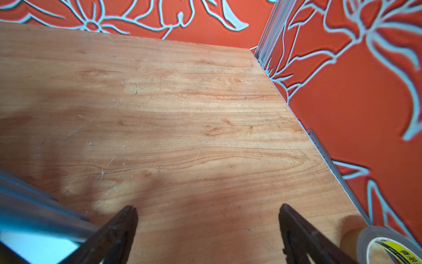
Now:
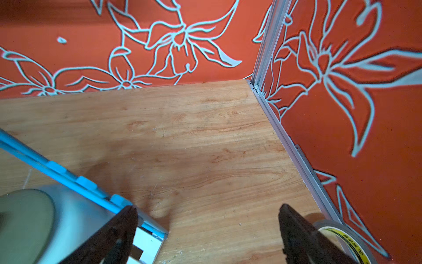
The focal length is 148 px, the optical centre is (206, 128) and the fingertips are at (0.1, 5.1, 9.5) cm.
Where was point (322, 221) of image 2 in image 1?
[372, 228]
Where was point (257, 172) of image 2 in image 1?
[270, 154]
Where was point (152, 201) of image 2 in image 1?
[102, 184]
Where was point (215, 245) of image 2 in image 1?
out of view
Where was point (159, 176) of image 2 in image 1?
[121, 147]
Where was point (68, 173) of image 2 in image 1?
out of view
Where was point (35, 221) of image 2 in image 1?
out of view
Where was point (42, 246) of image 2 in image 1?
out of view
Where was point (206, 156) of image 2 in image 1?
[198, 126]
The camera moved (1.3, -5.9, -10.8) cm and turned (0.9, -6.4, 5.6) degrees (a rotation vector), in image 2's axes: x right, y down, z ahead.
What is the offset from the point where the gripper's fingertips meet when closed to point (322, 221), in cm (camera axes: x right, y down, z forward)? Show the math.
In image 1: (372, 228)
Lens distortion: small
With the camera's turn undone = (372, 228) rotated by (-0.9, 6.4, -5.6) degrees = (429, 227)
Shift in x = 429 - 322 = 107 px
Pixels from centre = 429 - 206 = 223 px
Depth = (focal length * move right - pixels from centre * move ahead) / shift = (148 * 1.3 - 223 * (-10.8)) / 107 = (192.4 - (-2408.4)) / 107 = 2600.8 / 107 = 24.3 cm
Right of the camera ~ 19.2 cm
Down from the camera ~ 14.2 cm
Offset = (right, down, depth) - fingertips = (19.2, 14.2, 24.3) - (0.1, 5.1, 9.5) = (19.1, 9.1, 14.8) cm
Between the fingers? no
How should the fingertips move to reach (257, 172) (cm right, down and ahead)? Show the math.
In image 1: (270, 154)
Lens distortion: small
With the camera's turn undone = (270, 154) rotated by (-0.9, 6.4, -5.6) degrees = (293, 150)
Shift in x = 293 - 257 = 36 px
Pixels from centre = 293 - 206 = 87 px
Depth = (focal length * move right - pixels from centre * move ahead) / shift = (148 * 1.3 - 87 * (-10.8)) / 36 = (192.4 - (-939.6)) / 36 = 1132 / 36 = 31.4 cm
Right of the camera ~ 10.8 cm
Down from the camera ~ 8.6 cm
Offset = (right, down, depth) - fingertips = (10.8, 8.6, 31.4) - (0.1, 5.1, 9.5) = (10.7, 3.5, 21.9) cm
Between the fingers? no
